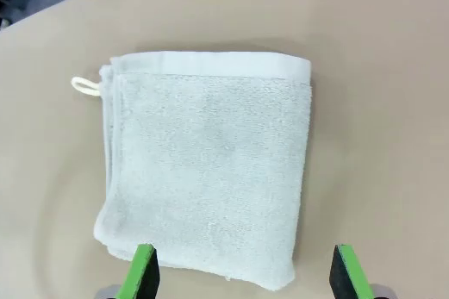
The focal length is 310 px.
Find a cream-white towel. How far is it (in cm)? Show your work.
Position in the image: (206, 174)
Edge pixels: (196, 269), (207, 52)
Size in the image = √((207 - 196)² + (269 - 52)²) = 217 px
True size ≈ 17.6 cm
Distance from the camera = focal length × true size / size in the image = 310 × 17.6 / 217 = 25.1 cm
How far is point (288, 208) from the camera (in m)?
0.235
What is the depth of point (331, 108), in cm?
23.2
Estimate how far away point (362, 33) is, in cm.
21.7
